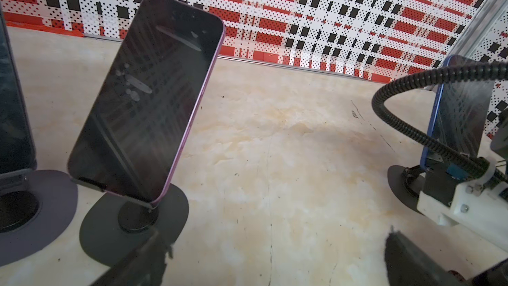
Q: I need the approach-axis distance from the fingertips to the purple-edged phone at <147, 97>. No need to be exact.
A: around 104 mm
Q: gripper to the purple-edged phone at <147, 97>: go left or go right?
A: left
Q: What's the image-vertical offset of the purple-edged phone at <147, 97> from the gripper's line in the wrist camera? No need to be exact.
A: up: 20 mm
